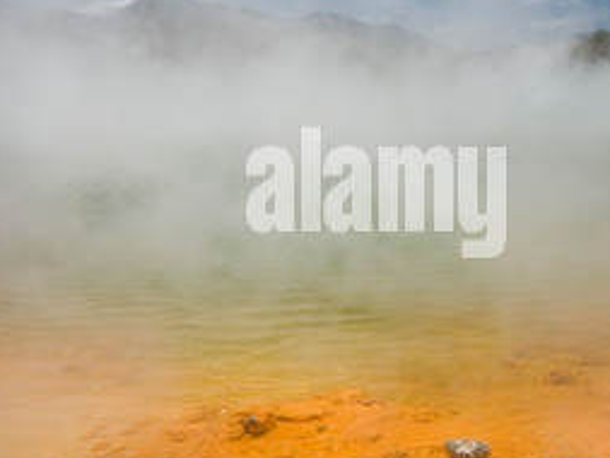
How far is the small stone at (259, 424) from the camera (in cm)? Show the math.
Edge pixels: (241, 424), (274, 424)
Actual size ≈ 31.5 cm
Size in pixels = 274 − 241 = 33 px
Focal length ≈ 530 px
Depth = focal length × actual size / size in pixels = 530 × 31.5 / 33 = 505.9 cm
